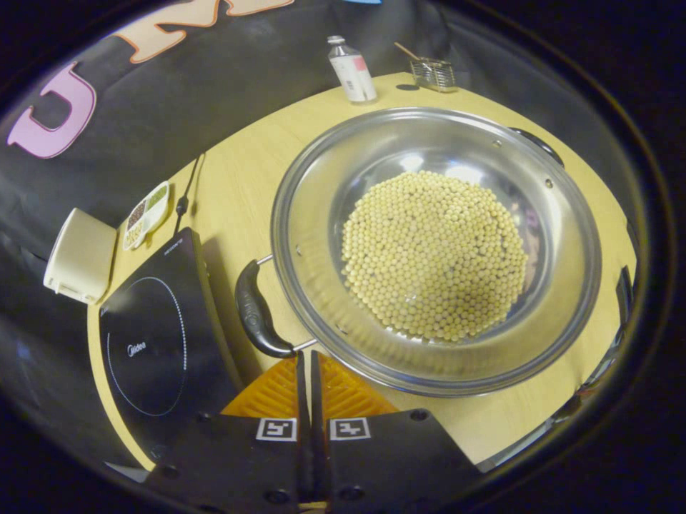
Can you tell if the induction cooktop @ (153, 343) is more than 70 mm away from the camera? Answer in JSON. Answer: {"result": true}
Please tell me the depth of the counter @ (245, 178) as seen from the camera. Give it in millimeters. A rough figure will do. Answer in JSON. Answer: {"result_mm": 326}
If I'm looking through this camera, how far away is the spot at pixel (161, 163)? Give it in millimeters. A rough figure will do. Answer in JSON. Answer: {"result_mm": 365}
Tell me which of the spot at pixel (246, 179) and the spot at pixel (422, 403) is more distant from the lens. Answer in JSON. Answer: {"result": "spot at pixel (246, 179)"}
